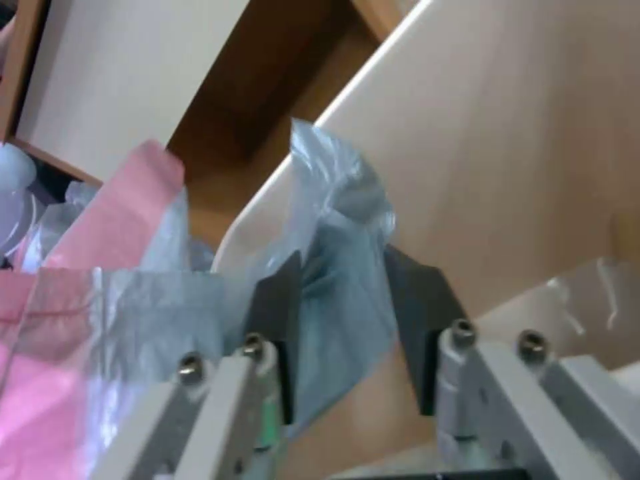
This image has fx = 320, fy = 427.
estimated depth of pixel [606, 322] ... 12 inches
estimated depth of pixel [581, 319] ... 12 inches
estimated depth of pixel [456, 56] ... 8 inches
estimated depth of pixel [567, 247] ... 13 inches
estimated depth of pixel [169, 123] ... 17 inches
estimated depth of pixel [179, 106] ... 17 inches
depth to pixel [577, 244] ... 13 inches
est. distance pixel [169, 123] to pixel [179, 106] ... 1 inch
